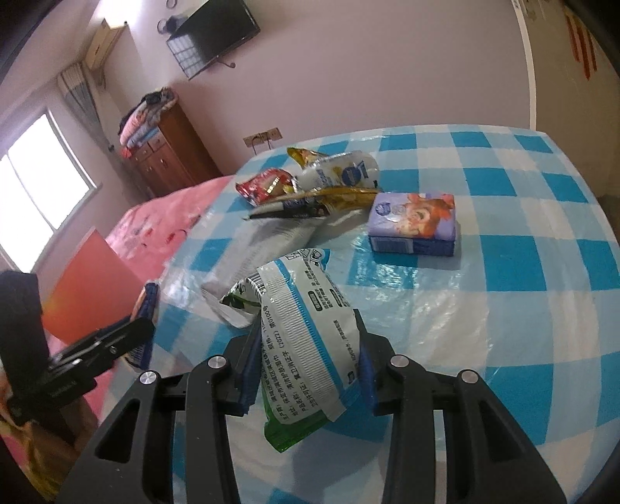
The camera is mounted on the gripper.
Which is the far one, the surface at [428, 151] or the white-and-green wrapper @ [302, 333]? The surface at [428, 151]
How far are the white-and-green wrapper @ [302, 333] and the surface at [134, 210] from each other? Around 1699 mm
The surface at [430, 227] is how far from the camera? Around 169 mm
depth of the surface at [469, 312] Around 139 mm
camera-to-surface at [134, 210] minus camera-to-surface at [464, 94]? Around 426 mm
